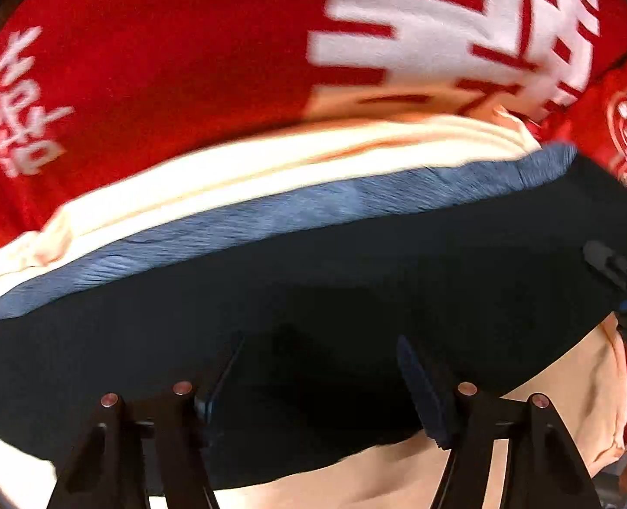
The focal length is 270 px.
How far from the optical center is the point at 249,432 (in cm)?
11.2

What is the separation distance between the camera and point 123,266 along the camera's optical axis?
145 millimetres

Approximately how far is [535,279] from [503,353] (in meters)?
0.061

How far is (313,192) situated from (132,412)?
145 millimetres

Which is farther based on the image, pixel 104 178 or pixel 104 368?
pixel 104 178

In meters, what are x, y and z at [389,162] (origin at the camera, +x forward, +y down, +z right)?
(0.167, -0.062, 0.051)

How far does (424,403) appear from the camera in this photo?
78mm

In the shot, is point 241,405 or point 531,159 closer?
point 241,405

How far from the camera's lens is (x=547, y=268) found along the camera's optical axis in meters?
0.141

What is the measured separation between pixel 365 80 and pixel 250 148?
90 mm

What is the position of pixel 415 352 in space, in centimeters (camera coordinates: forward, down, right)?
(9.3, 3.8, 3.9)

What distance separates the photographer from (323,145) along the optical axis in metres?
0.168

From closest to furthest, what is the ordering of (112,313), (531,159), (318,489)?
(318,489)
(112,313)
(531,159)

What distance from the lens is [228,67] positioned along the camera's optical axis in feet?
0.394

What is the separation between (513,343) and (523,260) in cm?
5.8

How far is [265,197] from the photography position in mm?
158

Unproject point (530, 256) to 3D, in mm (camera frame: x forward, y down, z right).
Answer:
(144, 0, 154)

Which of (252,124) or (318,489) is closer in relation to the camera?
(318,489)

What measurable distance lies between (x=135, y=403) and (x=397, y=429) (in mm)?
122

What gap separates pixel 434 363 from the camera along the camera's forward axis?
0.085 m

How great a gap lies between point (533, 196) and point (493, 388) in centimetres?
15.8

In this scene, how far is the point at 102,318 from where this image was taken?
0.435 ft

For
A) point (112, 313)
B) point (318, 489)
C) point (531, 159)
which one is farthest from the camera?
point (531, 159)
